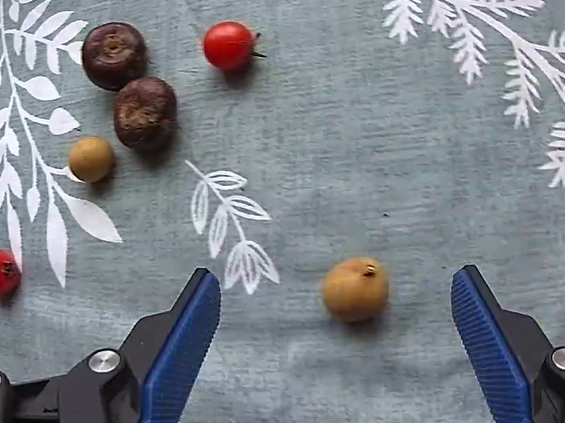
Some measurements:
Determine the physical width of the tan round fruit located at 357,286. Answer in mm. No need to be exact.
28 millimetres.

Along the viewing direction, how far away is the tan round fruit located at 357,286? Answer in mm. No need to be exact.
171 millimetres.

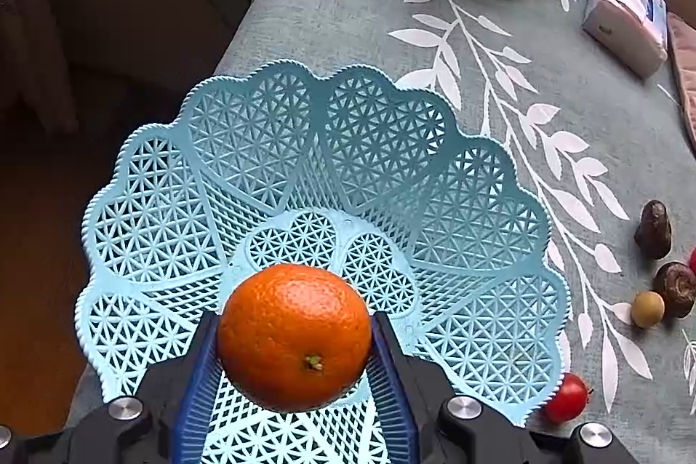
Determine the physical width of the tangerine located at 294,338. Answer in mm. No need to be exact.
37 millimetres.

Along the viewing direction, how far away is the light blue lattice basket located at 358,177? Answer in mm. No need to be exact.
243 millimetres.

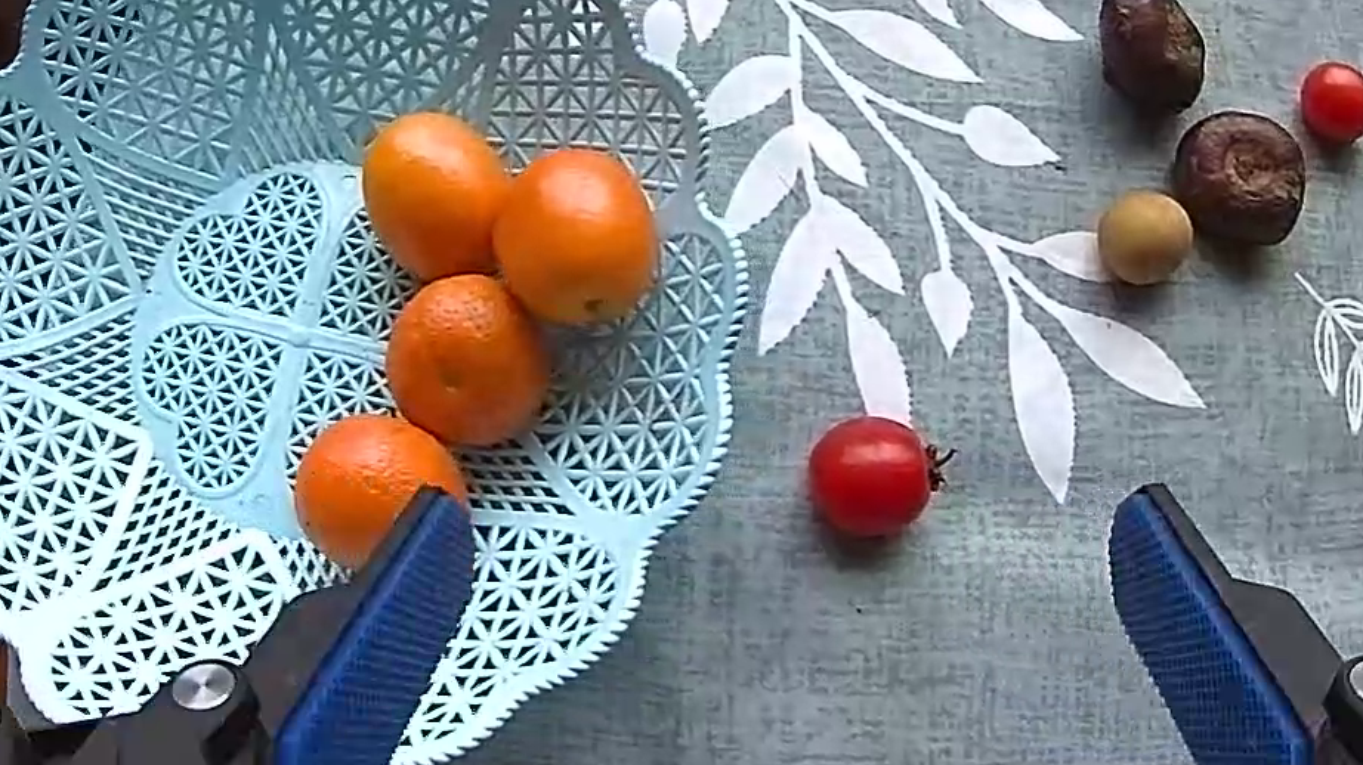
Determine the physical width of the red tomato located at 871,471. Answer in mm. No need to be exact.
29 millimetres.

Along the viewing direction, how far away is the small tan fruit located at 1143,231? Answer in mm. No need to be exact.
234 millimetres.

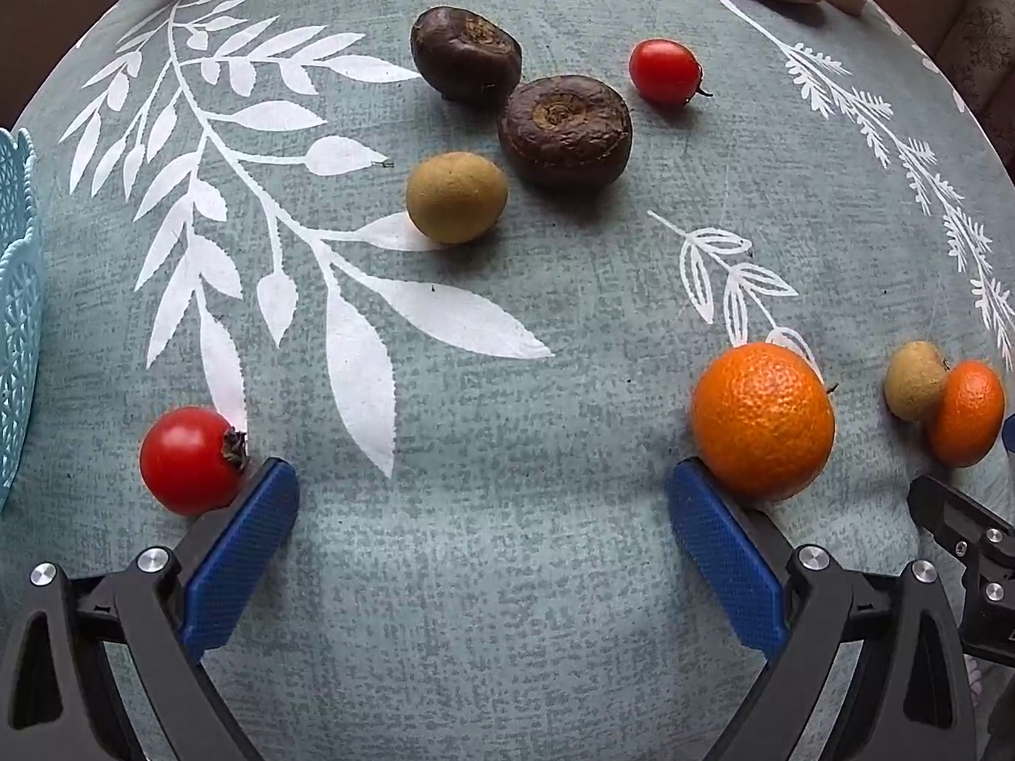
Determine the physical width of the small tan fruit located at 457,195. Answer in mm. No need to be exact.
27 millimetres.

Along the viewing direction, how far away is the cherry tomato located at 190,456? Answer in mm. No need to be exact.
91 millimetres.

